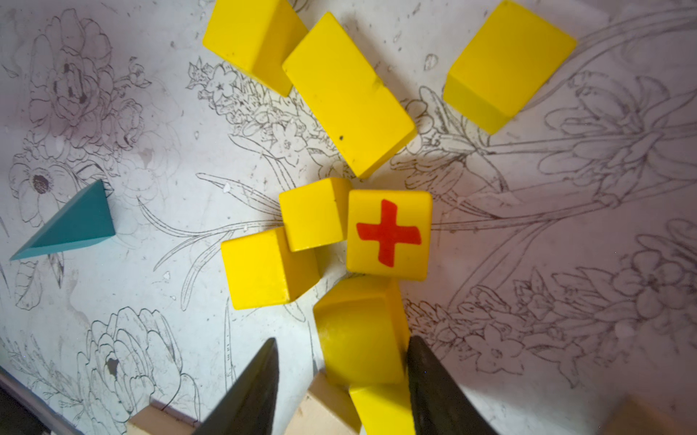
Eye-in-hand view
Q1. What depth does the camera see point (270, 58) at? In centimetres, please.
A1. The depth is 10.5cm.

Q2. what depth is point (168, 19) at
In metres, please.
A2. Roughly 0.150m.

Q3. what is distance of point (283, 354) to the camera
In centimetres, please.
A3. Maybe 13.8cm.

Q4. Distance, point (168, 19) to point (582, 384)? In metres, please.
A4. About 0.270m.

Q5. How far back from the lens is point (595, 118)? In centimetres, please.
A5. 8.9cm from the camera.

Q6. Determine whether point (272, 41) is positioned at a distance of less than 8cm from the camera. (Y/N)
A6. N

